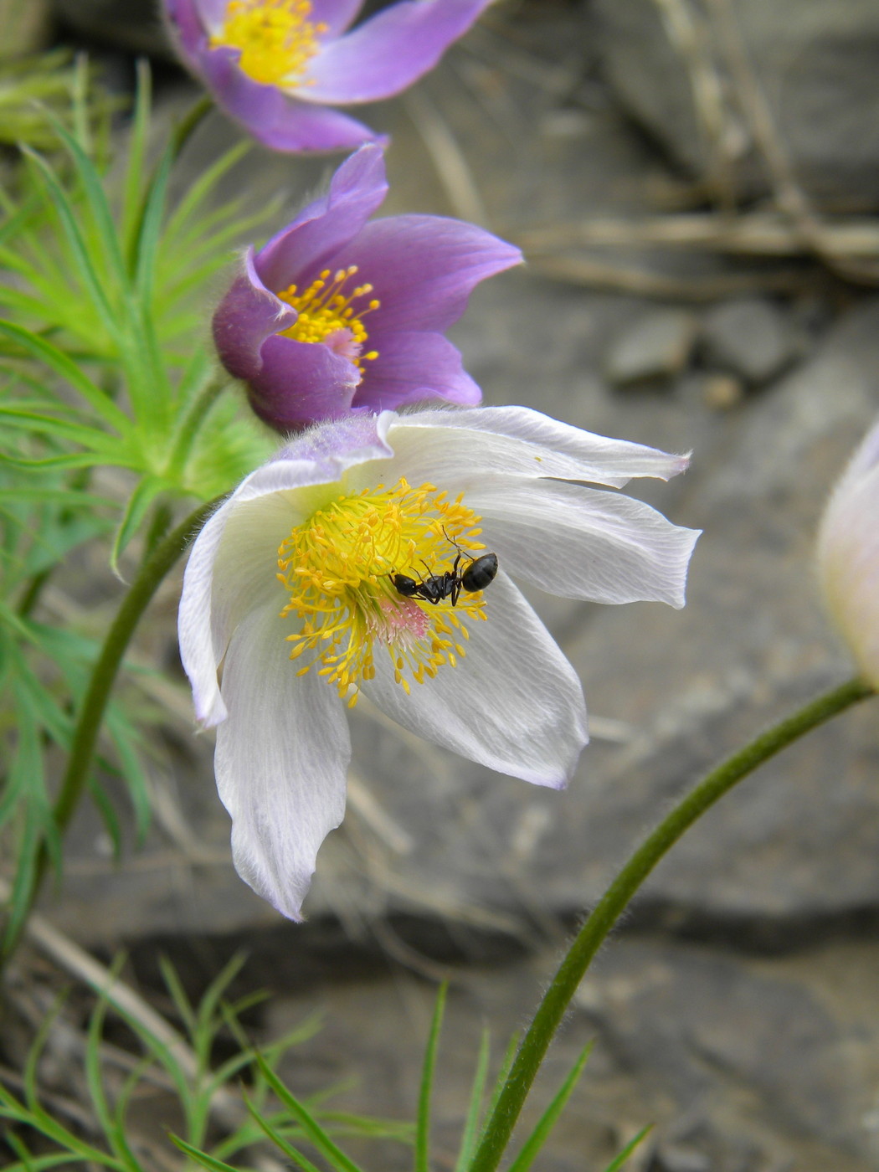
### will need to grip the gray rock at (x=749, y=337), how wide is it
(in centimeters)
1.6 cm

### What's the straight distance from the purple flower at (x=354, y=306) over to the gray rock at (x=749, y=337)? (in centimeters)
17.4 cm

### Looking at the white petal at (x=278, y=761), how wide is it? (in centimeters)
1.2 cm

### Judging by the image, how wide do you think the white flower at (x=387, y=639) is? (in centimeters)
5.0 cm

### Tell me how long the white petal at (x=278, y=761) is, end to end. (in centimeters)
2.9 cm

